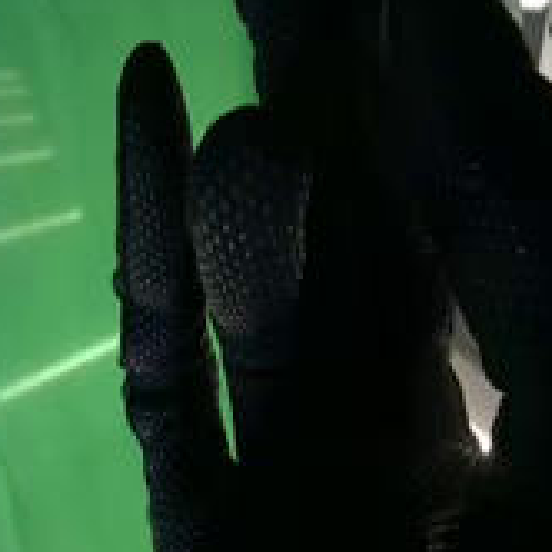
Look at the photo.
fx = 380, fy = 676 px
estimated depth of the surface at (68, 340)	76.1 centimeters
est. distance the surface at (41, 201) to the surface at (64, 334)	14.8 centimeters
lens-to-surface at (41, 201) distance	71.1 centimeters
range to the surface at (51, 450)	77.7 centimeters
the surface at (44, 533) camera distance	79.2 centimeters
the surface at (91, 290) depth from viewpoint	76.3 centimeters
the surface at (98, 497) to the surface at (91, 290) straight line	26.2 centimeters
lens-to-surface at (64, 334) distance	75.7 centimeters
